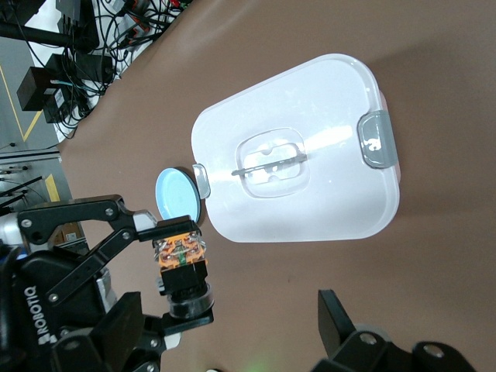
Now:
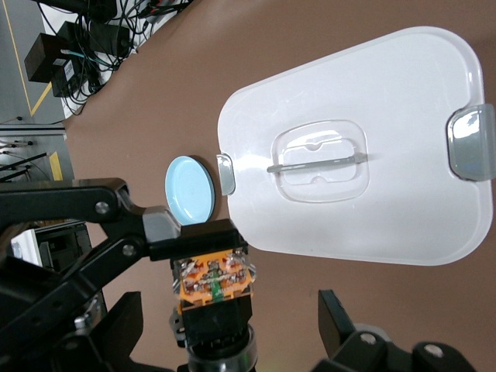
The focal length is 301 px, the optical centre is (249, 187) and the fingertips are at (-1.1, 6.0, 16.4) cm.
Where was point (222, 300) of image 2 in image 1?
[185, 264]
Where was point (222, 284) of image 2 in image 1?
[185, 254]
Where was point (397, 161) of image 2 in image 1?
[327, 158]
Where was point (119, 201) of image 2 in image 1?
[119, 208]
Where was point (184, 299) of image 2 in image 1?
[162, 265]
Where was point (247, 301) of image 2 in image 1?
[202, 265]
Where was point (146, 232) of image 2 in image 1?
[135, 225]
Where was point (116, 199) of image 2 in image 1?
[117, 207]
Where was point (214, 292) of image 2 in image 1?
[180, 260]
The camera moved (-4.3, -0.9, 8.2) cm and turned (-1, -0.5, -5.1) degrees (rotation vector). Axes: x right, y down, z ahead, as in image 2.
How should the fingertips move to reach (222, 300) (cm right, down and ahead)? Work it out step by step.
In image 1: (185, 264)
Lens distortion: small
With the camera's turn undone = (185, 264) rotated by (1, 0.5, 5.1) degrees = (182, 252)
Disparity in y = 252 - 300 = -48 px
Pixels from centre = 252 - 187 = 65 px
Depth = (focal length * move down - pixels from centre * move ahead) / disparity = (301 * (-0.9) - 65 * 8.2) / (-48) = (-270.9 - 533) / (-48) = -803.9 / (-48) = 16.7 cm
Right of the camera = (x - centre x) * depth / focal length = (222 - 249) * 16.7 / 301 = -1.5 cm
Down from the camera = (y - centre y) * depth / focal length = (300 - 187) * 16.7 / 301 = 6.3 cm
From the fingertips = (right, down, depth) - fingertips = (-1.5, 6.3, 16.7) - (-1.1, 6.0, 16.4) = (-0.4, 0.3, 0.3) cm
Is that point where the fingertips would close? yes
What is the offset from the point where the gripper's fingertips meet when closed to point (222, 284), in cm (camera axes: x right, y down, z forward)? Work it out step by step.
In image 1: (185, 254)
Lens distortion: small
With the camera's turn undone = (185, 254) rotated by (1, 0.5, 5.1) degrees = (183, 243)
Disparity in y = 243 - 284 = -41 px
Pixels from centre = 243 - 187 = 56 px
Depth = (focal length * move down - pixels from centre * move ahead) / disparity = (301 * (-0.9) - 56 * 8.2) / (-41) = (-270.9 - 459.2) / (-41) = -730.1 / (-41) = 17.8 cm
Right of the camera = (x - centre x) * depth / focal length = (222 - 249) * 17.8 / 301 = -1.6 cm
Down from the camera = (y - centre y) * depth / focal length = (284 - 187) * 17.8 / 301 = 5.7 cm
From the fingertips = (right, down, depth) - fingertips = (-1.6, 5.7, 17.8) - (-1.1, 6.0, 16.4) = (-0.5, -0.3, 1.4) cm
Is that point where the fingertips would close? maybe
